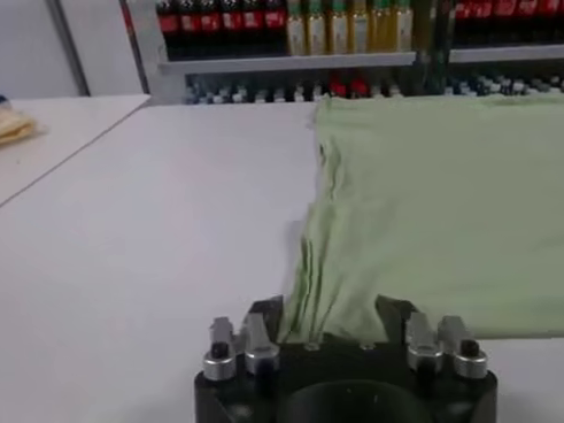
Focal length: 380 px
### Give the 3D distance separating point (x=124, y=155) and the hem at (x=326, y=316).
About 33.8 cm

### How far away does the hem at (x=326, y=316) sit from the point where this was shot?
About 22.4 cm

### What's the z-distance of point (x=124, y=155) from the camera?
About 45.7 cm

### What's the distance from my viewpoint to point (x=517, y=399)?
About 16.7 cm

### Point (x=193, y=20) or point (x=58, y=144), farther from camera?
Point (x=193, y=20)

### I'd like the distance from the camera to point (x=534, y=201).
About 30.2 cm

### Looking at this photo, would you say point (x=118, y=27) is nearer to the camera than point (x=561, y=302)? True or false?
False

